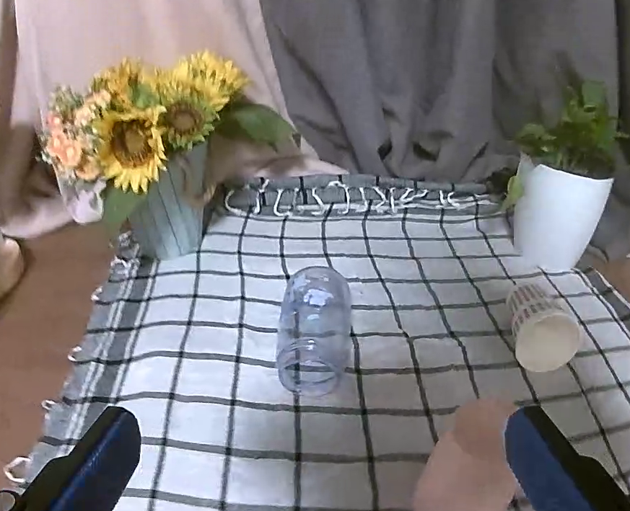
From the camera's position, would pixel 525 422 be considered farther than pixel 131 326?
No

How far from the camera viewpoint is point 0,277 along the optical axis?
1.747 ft

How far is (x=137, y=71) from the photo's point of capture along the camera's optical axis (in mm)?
483

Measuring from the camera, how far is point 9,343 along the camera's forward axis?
458 millimetres

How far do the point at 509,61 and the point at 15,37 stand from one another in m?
0.81

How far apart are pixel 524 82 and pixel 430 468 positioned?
1.982ft

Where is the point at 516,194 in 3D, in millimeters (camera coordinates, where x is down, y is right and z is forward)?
(-83, 260, 530)

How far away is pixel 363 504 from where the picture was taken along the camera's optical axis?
11.94 inches

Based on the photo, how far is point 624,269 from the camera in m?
0.59

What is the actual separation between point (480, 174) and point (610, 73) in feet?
0.94

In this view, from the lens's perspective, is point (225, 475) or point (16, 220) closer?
point (225, 475)

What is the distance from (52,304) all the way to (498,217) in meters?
0.70

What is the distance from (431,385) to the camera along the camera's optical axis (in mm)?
409

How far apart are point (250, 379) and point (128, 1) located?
0.55 metres

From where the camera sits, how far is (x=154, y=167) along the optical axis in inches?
17.77

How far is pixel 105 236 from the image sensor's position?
683 mm

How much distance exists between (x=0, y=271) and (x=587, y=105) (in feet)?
2.87

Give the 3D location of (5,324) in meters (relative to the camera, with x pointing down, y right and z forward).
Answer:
(0.086, -0.419, 0.488)

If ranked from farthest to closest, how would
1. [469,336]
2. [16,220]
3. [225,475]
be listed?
[16,220] → [469,336] → [225,475]

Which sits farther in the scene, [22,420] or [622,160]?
[622,160]

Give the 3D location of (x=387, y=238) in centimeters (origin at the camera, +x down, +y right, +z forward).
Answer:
(-2.6, 10.6, 64.8)

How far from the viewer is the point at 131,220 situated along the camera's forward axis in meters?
0.58

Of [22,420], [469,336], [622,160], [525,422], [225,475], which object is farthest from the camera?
[622,160]
